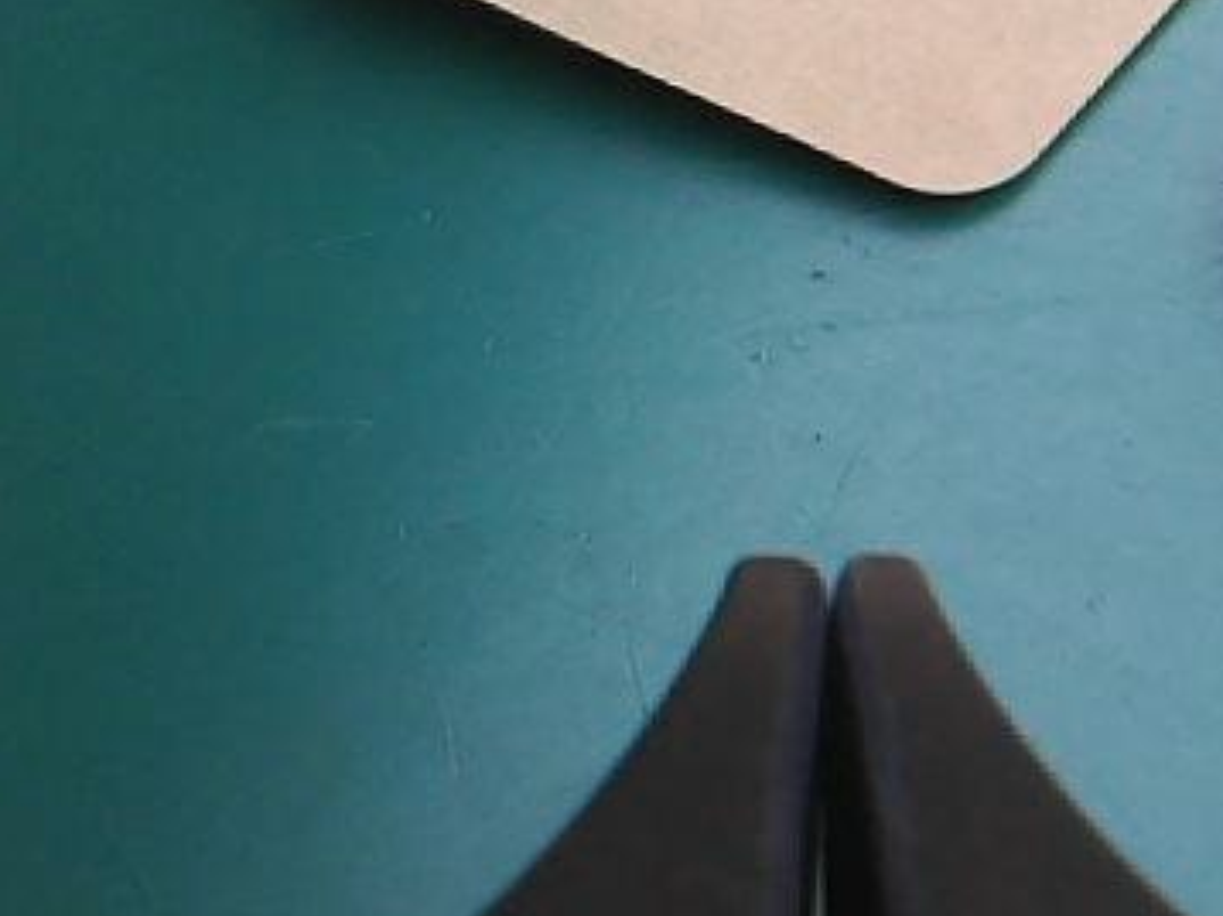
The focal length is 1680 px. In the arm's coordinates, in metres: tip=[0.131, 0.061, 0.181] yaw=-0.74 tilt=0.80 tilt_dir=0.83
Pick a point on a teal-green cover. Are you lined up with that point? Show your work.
Teal-green cover: pixel (230, 521)
Spot straight below the gripper: (807, 833)
Offset right in the picture ≈ -0.080 m
Offset up in the picture ≈ 0.038 m
Picture right, in the arm's axes = (cos(yaw), sin(yaw)) = (cos(-0.74), sin(-0.74)) = (0.738, -0.674)
Picture up, in the arm's axes = (-sin(yaw), cos(yaw)) = (0.674, 0.738)
Move = offset right × picture right + offset up × picture up = -0.080 × (0.738, -0.674) + 0.038 × (0.674, 0.738) = (-0.033, 0.082) m
Goal = tip + move = (0.131, 0.061) + (-0.033, 0.082) = (0.098, 0.143) m
Distance to move = √((-0.033)² + 0.082²) = 0.088 m
Lined up (within 0.02 m)? 0.088 ≥ 0.02, so no
